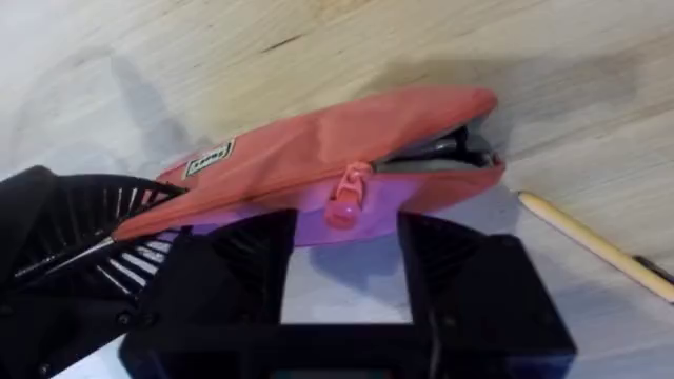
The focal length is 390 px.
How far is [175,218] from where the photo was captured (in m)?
0.216

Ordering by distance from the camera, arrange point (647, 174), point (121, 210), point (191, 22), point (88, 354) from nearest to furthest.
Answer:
1. point (88, 354)
2. point (121, 210)
3. point (647, 174)
4. point (191, 22)

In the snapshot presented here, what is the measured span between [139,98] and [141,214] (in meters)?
0.142

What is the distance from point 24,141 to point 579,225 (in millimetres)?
446

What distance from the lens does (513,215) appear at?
0.861ft

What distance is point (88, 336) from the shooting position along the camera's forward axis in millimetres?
178

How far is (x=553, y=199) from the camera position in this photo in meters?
0.256

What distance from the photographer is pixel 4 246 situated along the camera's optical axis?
0.170 metres

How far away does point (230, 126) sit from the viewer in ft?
0.975

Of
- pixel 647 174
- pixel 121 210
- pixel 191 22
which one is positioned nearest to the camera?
pixel 121 210

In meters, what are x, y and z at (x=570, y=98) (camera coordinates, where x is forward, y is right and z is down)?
(0.247, 0.146, -0.055)

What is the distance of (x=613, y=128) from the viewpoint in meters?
0.244

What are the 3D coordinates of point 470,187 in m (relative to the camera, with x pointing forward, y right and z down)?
(0.210, 0.070, 0.002)

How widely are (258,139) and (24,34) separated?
25.1 cm

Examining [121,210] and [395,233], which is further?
[395,233]

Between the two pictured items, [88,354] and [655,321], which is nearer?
[88,354]

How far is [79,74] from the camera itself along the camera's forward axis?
31.9 centimetres

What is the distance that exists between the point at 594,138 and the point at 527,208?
2.38 inches

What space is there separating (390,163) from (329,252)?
0.109 metres

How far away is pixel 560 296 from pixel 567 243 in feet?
0.122

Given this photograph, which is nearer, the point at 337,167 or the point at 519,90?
the point at 337,167

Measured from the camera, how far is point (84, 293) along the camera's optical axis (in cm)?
18.6

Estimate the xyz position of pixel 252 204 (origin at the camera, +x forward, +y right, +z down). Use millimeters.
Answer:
(213, -49, 12)
